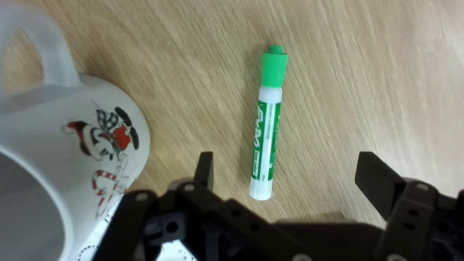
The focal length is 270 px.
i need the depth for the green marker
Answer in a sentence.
I'd say 18 cm.
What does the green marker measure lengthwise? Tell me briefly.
Around 11 cm, longest side.
